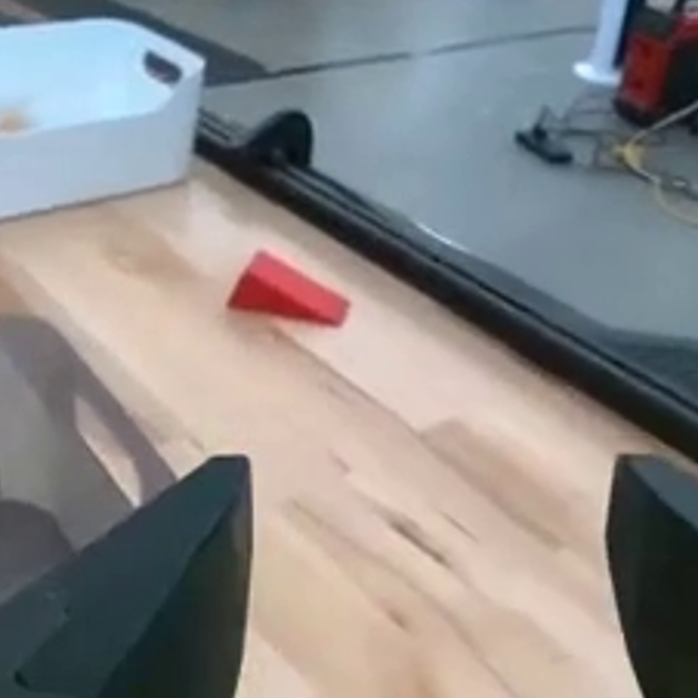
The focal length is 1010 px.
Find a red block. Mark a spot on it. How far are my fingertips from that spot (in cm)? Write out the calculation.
Where the fingertips would meet: at (438, 500), depth ≈ 10.9 cm
Red block: at (276, 291), depth ≈ 55.2 cm
Ahead = object depth - fingertip depth = 55.2 - 10.9 = 44.3 cm
Right of the fingertips ≈ -4.6 cm
Down from the fingertips ≈ -4.0 cm
Total distance = √(ahead² + right² + down²) = √(44.3² + (-4.6)² + (-4.0)²) = 44.7 cm
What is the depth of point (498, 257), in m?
2.619
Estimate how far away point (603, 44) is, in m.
4.088
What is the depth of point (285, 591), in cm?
38.0
